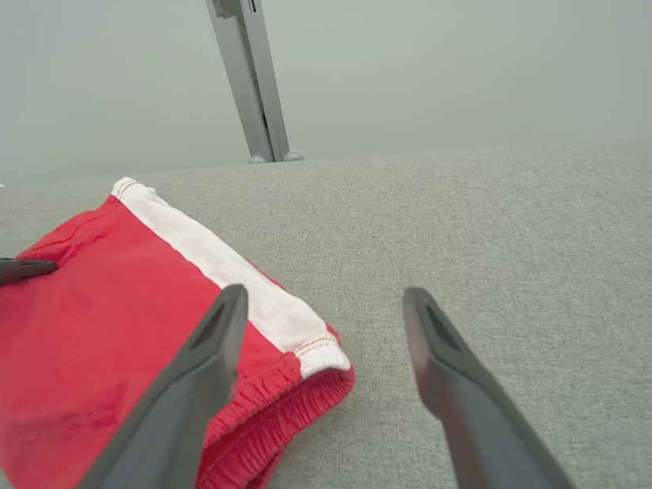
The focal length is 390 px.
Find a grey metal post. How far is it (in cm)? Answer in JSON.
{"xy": [247, 67], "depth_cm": 63.7}
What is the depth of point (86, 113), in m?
0.71
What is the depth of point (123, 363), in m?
0.23
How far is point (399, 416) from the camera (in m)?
0.19
